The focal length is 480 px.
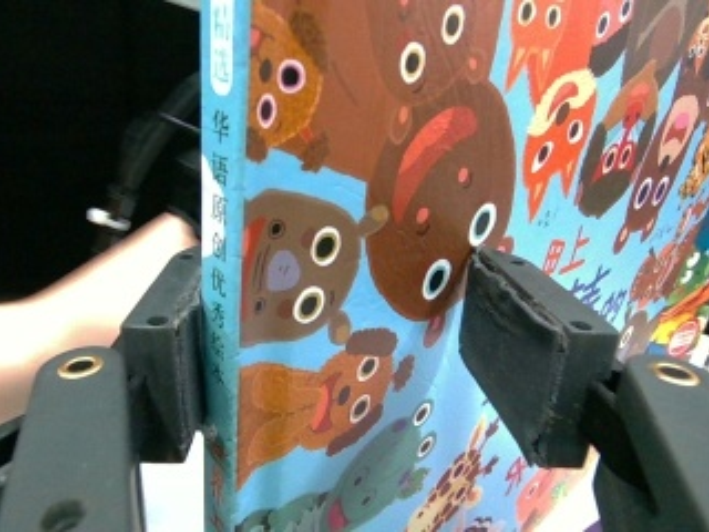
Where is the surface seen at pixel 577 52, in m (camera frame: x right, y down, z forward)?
(0.055, -0.053, 0.124)

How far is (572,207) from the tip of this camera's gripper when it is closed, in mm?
99

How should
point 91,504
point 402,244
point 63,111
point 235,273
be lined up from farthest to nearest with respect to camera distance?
point 63,111
point 402,244
point 235,273
point 91,504

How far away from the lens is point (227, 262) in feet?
0.233

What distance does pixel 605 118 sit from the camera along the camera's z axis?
16.5 cm

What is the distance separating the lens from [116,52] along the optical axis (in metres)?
0.856

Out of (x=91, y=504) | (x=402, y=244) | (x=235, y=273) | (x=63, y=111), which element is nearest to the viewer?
(x=91, y=504)

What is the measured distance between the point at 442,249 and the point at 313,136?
4.5 cm

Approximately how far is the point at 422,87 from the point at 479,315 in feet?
0.152

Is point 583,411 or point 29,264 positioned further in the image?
point 29,264

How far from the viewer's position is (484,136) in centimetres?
10.0

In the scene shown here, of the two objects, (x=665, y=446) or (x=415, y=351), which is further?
(x=415, y=351)

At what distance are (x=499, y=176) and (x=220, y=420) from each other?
0.081 meters

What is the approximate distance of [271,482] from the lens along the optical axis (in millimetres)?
89

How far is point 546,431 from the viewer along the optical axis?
0.080 m

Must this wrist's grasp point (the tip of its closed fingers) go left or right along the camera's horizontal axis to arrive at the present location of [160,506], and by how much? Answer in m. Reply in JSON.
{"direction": "left", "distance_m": 0.106}

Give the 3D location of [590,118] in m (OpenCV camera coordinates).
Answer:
(0.071, -0.045, 0.153)

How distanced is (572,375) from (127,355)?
68 millimetres

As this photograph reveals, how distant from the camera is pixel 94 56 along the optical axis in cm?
83.5

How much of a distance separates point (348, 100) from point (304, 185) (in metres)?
0.015

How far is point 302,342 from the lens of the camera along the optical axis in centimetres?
8.3

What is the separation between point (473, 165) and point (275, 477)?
0.073m

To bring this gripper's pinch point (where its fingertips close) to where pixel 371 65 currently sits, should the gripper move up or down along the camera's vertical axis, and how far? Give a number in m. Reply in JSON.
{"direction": "up", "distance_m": 0.037}

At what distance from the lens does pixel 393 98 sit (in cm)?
8.0

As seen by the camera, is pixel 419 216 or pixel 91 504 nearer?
pixel 91 504

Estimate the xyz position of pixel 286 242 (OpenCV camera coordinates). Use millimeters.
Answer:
(-11, -4, 74)

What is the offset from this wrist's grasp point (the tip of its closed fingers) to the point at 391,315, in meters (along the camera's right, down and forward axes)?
(0.010, 0.003, -0.015)
